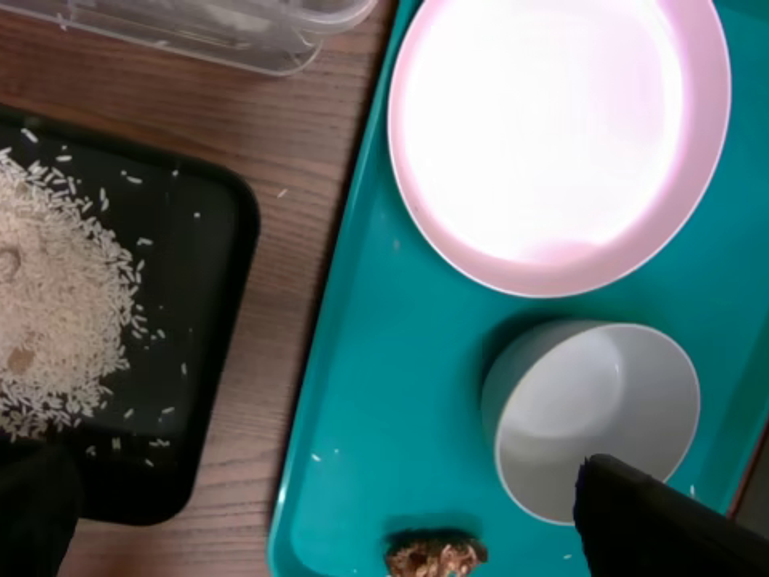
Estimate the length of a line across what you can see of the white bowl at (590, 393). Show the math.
True size ≈ 12.5 cm
Edge pixels: (493, 453), (691, 362)
Size in the image = sqrt((691 - 493)^2 + (453 - 362)^2) = 218 px
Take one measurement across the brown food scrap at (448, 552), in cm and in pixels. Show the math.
True size ≈ 6.4 cm
Edge pixels: (388, 552), (486, 552)
Size in the image = 486 - 388 = 98 px
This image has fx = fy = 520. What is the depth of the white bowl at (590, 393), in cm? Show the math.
Distance = focal length * true size / size in the image = 520 * 12.5 / 218 = 29.8 cm
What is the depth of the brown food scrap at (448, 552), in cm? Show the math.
Distance = focal length * true size / size in the image = 520 * 6.4 / 98 = 34.0 cm
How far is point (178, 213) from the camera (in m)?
0.27
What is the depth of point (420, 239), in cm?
29.1
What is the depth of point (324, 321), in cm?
28.6
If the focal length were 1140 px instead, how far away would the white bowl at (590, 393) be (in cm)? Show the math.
Distance = focal length * true size / size in the image = 1140 * 12.5 / 218 = 65.4 cm
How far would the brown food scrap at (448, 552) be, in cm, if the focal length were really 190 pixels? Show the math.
Distance = focal length * true size / size in the image = 190 * 6.4 / 98 = 12.4 cm
